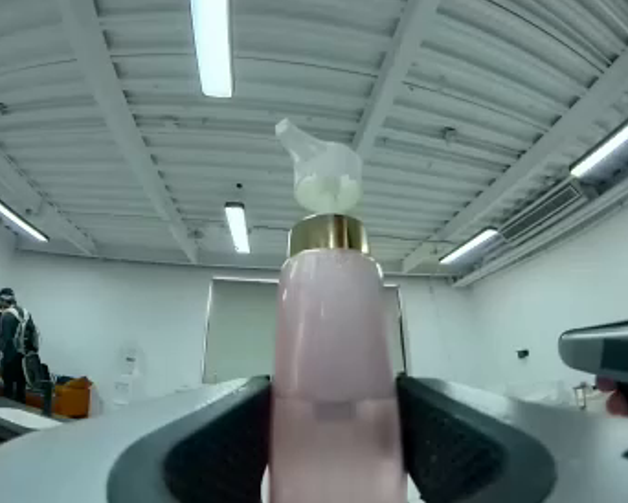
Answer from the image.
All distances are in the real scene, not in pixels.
how far the spot at pixel [360, 89] from the spot at pixel [83, 144]
Round it.
2.7 meters
What's the depth of the spot at pixel [516, 112] in this frame? Round it.
1.9 meters
Say the depth of the spot at pixel [131, 48]. Round it.
1.5 meters
Estimate how far the spot at pixel [516, 112] lies from the spot at pixel [131, 48] in the physical scene. Round it.
3.0 meters
